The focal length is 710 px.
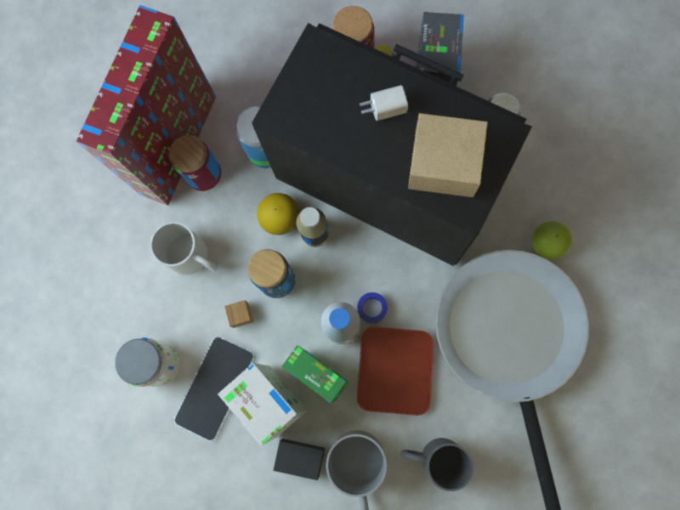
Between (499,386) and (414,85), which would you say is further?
(499,386)

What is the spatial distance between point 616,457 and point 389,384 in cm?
37.4

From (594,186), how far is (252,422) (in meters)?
0.69

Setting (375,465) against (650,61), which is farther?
(650,61)

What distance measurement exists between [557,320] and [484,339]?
124 millimetres

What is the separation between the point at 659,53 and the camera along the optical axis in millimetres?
1234

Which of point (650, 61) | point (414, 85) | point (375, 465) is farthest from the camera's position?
point (650, 61)

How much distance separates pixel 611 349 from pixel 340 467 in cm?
47.8

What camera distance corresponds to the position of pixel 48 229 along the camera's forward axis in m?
1.22

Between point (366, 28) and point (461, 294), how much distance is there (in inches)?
17.95

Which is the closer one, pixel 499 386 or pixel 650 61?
pixel 499 386

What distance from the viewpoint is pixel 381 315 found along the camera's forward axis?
45.34 inches

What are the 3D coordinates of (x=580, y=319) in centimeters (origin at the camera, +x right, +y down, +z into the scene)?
(38.2, 10.2, 112.3)

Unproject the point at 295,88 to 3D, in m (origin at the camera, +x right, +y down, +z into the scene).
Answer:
(-0.062, -0.231, 0.982)

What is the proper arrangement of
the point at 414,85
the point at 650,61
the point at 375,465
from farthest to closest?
the point at 650,61
the point at 375,465
the point at 414,85

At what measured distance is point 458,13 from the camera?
4.144ft

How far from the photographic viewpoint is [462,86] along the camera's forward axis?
4.061 ft

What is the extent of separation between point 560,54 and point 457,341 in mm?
537

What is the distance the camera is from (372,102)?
0.94 metres

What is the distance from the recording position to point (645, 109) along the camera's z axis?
1.22 m

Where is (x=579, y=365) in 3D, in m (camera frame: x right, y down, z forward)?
(0.373, 0.171, 1.100)

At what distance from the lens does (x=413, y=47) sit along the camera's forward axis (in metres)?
1.25

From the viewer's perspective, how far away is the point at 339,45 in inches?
39.00
